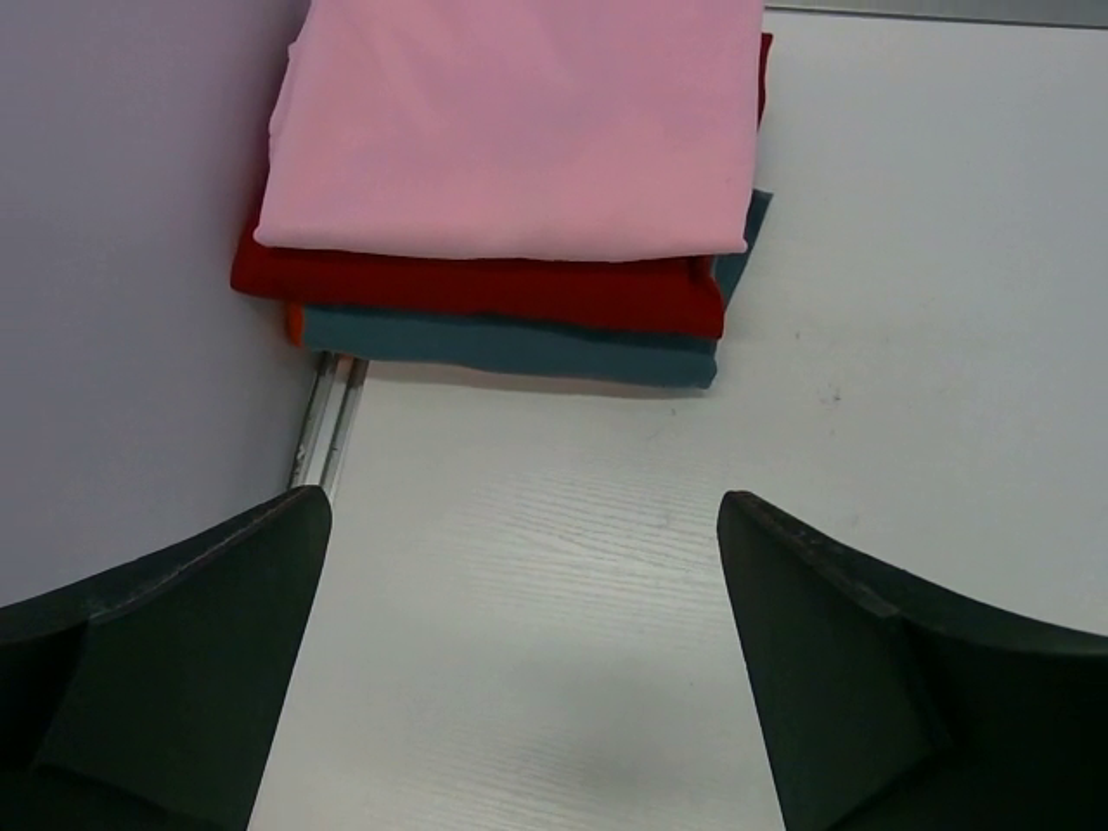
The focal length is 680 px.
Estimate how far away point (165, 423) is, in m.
0.348
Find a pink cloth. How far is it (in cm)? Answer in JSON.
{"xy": [444, 128], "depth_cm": 34.3}
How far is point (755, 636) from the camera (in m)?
0.126
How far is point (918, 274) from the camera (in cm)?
41.1
